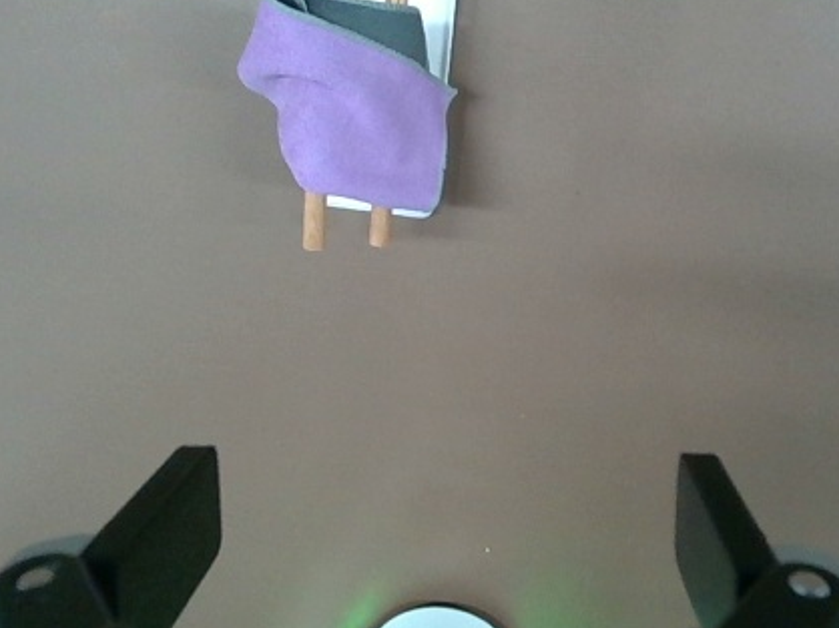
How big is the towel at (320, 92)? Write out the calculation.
Real span ~ 13.6 cm
Opposite edges: (240, 78), (444, 115)
Span in the image = sqrt((444 - 240)**2 + (115 - 78)**2) = 207 px
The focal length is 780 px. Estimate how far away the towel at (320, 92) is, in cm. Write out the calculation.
Distance from the camera = focal length * real span / span in the image = 780 * 13.6 / 207 = 51.2 cm
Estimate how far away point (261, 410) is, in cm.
68.5
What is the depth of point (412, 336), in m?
0.660
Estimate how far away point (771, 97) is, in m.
0.598
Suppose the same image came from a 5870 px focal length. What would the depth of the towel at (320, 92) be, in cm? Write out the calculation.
Distance from the camera = focal length * real span / span in the image = 5870 * 13.6 / 207 = 385.7 cm
